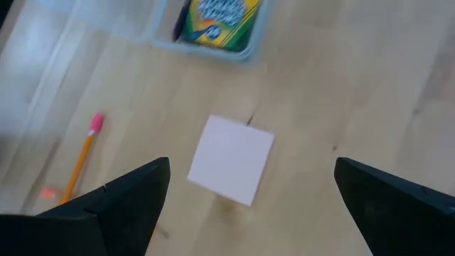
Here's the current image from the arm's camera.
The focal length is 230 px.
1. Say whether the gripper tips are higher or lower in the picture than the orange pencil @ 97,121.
lower
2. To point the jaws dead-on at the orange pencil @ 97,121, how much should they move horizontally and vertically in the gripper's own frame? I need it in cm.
left by 18.8, then down by 3.7
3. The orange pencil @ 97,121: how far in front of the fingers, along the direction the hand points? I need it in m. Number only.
0.194
